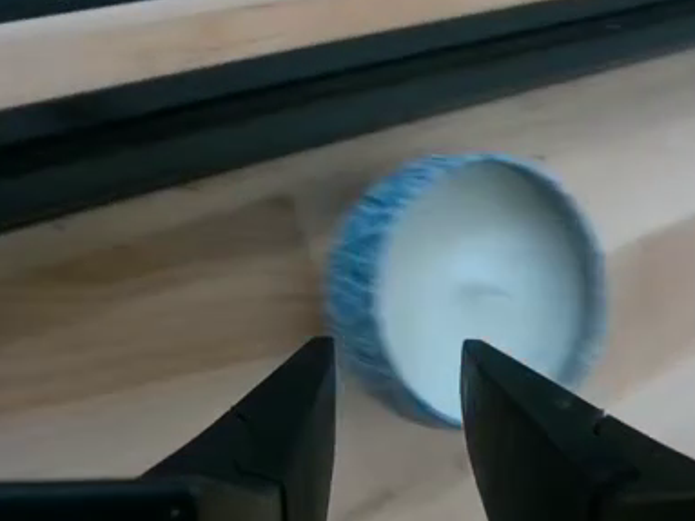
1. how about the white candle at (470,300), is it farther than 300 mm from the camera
no
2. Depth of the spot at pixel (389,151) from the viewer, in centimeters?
Around 13.7 cm.
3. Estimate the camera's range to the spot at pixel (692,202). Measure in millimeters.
Approximately 174 mm.
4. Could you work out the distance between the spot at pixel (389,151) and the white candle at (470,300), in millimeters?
My estimate is 39 mm.
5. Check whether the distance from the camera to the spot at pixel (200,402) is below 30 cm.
yes
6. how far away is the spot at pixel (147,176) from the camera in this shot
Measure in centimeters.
I'd say 10.9 cm.
